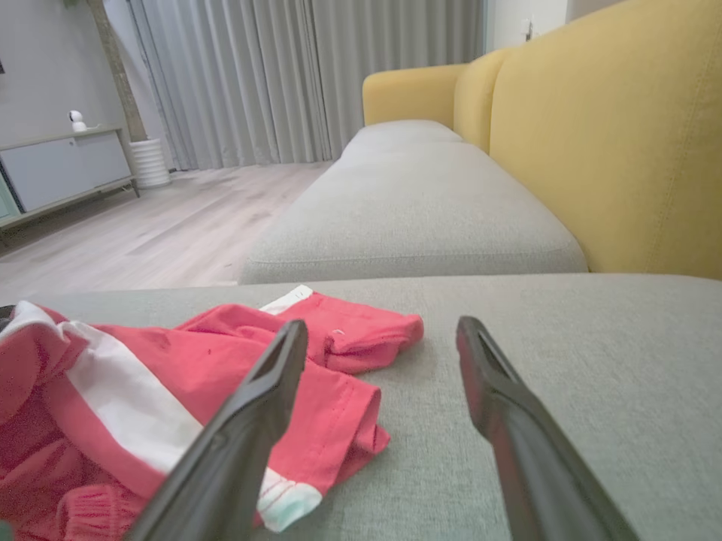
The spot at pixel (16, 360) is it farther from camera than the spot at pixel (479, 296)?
No
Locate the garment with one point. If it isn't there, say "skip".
(211, 369)
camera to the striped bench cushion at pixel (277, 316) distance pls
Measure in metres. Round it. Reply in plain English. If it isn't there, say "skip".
skip
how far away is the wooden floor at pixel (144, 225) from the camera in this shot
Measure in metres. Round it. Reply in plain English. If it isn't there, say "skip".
From where the picture was taken, the wooden floor at pixel (144, 225) is about 2.16 m away.
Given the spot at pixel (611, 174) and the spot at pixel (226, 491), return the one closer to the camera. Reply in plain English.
Out of the spot at pixel (611, 174) and the spot at pixel (226, 491), closest to the camera is the spot at pixel (226, 491).
